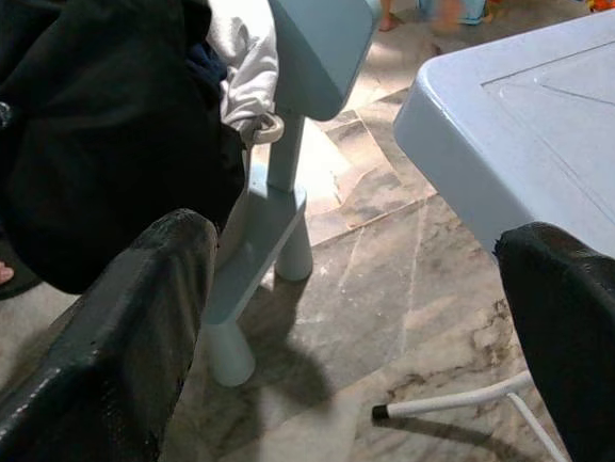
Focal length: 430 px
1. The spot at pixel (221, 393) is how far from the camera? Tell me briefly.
I'd say 85.6 cm.
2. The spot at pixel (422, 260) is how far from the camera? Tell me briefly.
I'd say 103.4 cm.
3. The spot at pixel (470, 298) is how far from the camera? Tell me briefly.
I'd say 99.2 cm.
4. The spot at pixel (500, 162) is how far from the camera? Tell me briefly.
I'd say 20.3 cm.
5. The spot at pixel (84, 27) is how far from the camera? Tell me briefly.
I'd say 29.9 cm.
